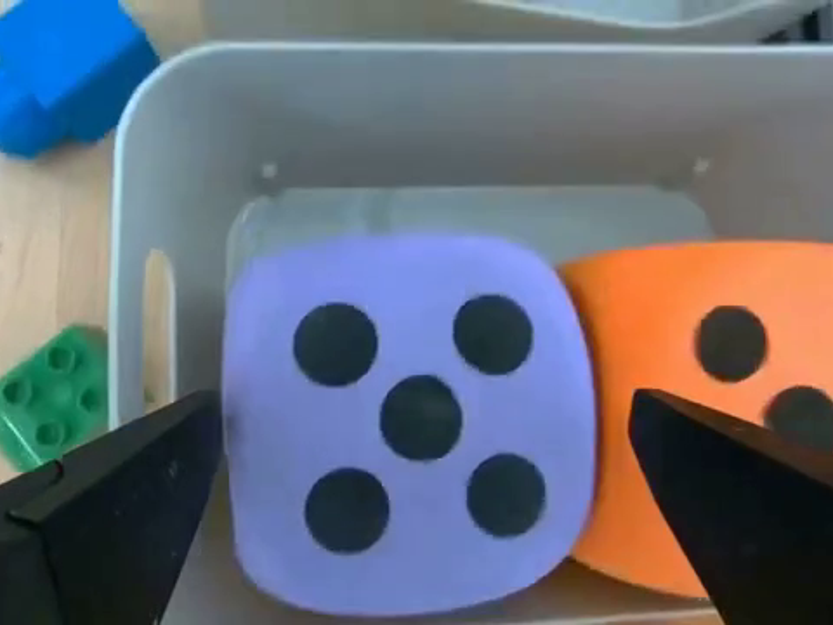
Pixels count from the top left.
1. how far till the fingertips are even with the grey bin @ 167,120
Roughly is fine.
3 cm
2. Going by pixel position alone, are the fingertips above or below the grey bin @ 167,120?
below
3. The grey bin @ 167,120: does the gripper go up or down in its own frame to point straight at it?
up
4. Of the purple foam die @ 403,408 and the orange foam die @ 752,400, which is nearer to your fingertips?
the purple foam die
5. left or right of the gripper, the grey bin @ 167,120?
left
